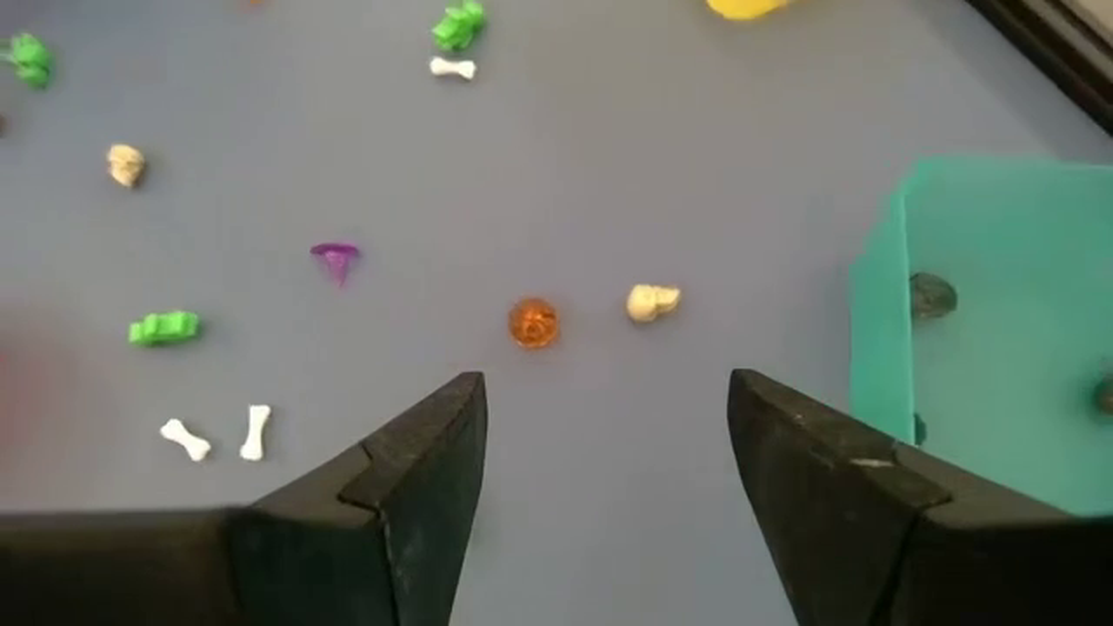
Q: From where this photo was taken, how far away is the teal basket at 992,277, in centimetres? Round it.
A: Maybe 25 centimetres.
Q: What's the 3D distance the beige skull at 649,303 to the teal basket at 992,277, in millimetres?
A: ~152 millimetres
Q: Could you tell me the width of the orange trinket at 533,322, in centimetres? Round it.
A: 2 centimetres or so.
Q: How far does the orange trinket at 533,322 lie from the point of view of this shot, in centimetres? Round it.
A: Estimated at 26 centimetres.
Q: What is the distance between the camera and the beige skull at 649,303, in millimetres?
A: 253 millimetres.
